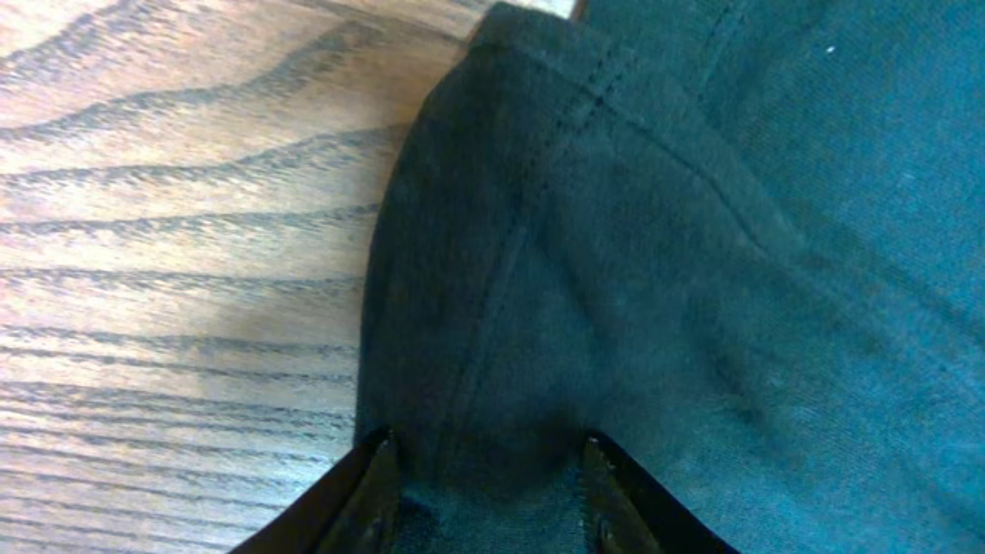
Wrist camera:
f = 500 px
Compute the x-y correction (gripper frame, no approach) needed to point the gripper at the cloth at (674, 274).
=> Right by 32 millimeters, then up by 34 millimeters
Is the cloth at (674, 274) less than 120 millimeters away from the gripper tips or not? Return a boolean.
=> True
